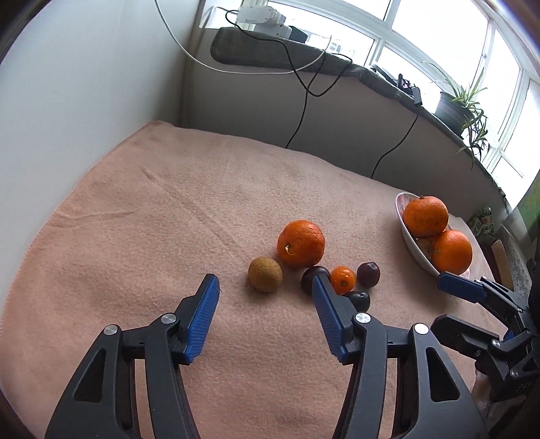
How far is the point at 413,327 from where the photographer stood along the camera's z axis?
0.06m

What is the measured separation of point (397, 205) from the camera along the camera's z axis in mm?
243

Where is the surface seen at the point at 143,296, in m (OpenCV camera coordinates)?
(-0.085, 0.050, 0.120)

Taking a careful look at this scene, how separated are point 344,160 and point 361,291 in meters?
0.40

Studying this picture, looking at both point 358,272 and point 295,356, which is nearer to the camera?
point 295,356

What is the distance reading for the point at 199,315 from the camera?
0.280 feet

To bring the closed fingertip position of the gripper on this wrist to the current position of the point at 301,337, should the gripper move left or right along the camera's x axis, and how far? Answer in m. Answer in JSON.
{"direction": "right", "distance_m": 0.025}

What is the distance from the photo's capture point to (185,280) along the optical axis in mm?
139

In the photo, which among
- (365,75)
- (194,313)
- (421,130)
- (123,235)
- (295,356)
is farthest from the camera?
(421,130)

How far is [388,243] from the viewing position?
23.2cm

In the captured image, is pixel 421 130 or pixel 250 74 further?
pixel 421 130

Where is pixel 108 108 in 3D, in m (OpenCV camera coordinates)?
(-0.189, -0.138, 0.165)

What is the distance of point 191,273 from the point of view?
5.68 inches

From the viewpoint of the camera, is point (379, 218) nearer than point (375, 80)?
Yes

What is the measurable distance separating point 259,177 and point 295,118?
0.791ft

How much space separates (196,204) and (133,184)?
0.08 metres

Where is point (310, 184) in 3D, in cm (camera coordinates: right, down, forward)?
(5.8, -5.3, 26.5)

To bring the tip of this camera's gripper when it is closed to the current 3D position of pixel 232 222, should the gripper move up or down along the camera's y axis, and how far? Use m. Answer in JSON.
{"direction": "up", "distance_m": 0.037}

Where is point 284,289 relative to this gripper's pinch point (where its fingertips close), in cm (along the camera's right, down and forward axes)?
(1.5, 1.6, 2.6)

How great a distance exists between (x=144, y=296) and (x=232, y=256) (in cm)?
7.6

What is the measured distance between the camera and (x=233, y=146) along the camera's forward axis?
0.29m

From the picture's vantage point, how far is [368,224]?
0.797 feet

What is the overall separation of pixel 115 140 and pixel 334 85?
1.350 feet

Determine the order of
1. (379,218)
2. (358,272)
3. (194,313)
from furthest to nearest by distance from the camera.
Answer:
(379,218)
(358,272)
(194,313)

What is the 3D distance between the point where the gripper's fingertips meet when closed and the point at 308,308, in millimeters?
49

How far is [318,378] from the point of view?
11.1 cm

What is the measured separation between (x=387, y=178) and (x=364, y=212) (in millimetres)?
331
